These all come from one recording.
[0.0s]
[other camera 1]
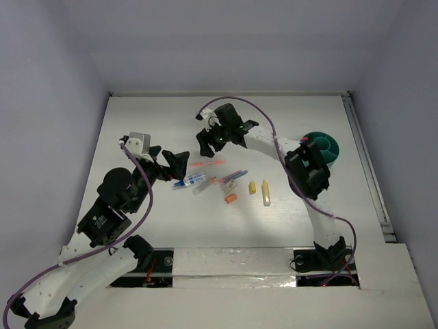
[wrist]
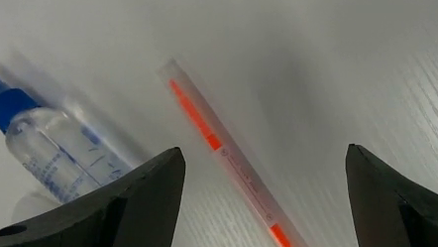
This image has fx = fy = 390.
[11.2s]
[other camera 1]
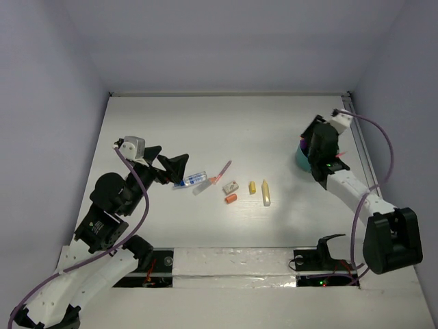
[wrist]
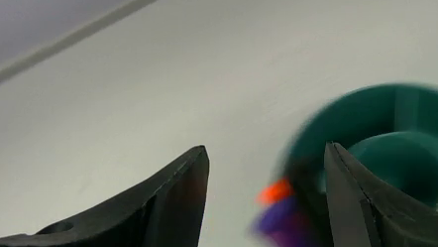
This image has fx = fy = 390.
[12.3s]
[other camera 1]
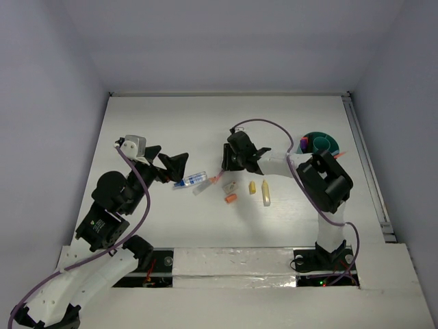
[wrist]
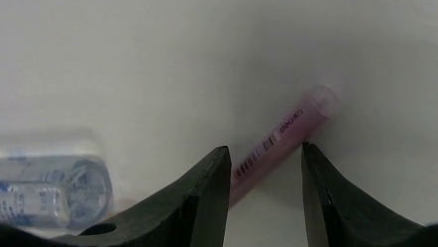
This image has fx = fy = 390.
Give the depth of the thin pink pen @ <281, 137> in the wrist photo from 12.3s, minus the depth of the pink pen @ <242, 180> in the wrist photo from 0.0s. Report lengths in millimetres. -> -56 mm
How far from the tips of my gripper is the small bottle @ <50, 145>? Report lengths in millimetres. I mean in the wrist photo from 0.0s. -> 132 mm
